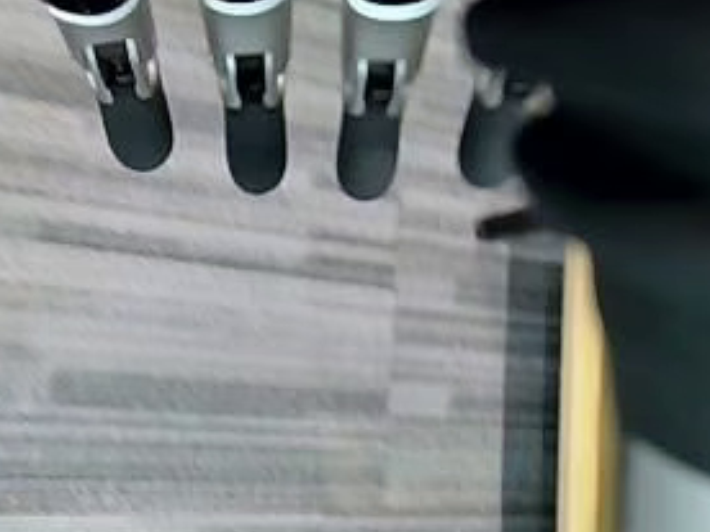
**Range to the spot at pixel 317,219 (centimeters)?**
Close to 70.0 cm.

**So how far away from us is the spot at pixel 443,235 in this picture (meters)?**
Estimated at 0.759 m.

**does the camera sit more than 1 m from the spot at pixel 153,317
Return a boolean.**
false

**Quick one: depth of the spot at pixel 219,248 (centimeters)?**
65.6 cm.

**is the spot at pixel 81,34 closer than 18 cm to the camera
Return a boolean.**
true

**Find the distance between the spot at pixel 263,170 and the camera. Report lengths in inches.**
About 7.2 in from the camera.

